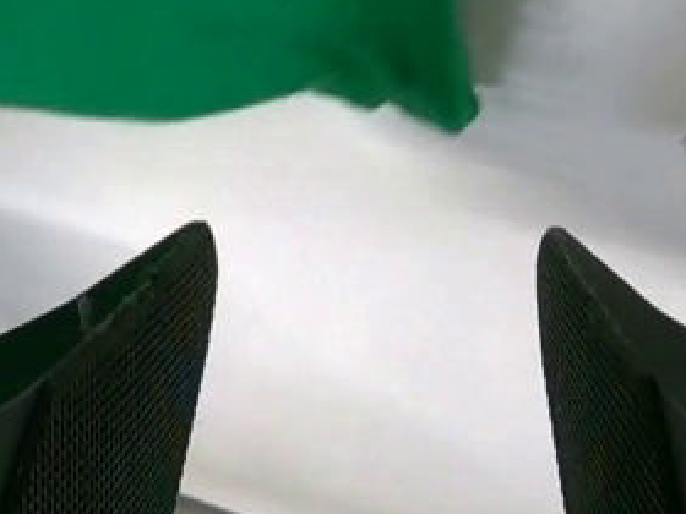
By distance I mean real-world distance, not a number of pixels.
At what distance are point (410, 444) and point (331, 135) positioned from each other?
0.10 m

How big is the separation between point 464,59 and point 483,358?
0.09 m

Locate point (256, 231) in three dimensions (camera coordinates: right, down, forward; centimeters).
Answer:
(-1.9, -0.6, 21.8)

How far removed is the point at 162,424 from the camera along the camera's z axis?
12.5cm

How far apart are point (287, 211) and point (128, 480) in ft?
0.34

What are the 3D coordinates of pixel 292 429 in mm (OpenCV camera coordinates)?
(-13, 47, 279)

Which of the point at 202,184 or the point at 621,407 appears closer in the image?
the point at 621,407

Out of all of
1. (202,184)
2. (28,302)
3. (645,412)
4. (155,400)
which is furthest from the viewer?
(28,302)

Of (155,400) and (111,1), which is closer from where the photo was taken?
(155,400)

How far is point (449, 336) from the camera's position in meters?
0.22

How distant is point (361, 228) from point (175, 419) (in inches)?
3.16

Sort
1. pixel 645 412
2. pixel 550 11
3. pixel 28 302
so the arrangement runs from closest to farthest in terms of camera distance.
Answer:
pixel 645 412 < pixel 550 11 < pixel 28 302

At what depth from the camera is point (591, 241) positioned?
177mm

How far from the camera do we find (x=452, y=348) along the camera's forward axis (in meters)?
0.22

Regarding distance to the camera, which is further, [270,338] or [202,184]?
[270,338]

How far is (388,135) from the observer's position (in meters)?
0.18

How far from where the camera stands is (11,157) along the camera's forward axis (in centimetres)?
23.7

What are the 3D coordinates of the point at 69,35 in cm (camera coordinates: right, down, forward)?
(-4.8, -3.9, 17.0)

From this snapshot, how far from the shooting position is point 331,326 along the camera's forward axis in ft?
0.76

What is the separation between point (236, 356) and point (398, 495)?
0.06m

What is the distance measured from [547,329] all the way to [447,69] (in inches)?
1.72

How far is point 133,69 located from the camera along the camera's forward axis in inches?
6.74

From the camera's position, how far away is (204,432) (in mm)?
303
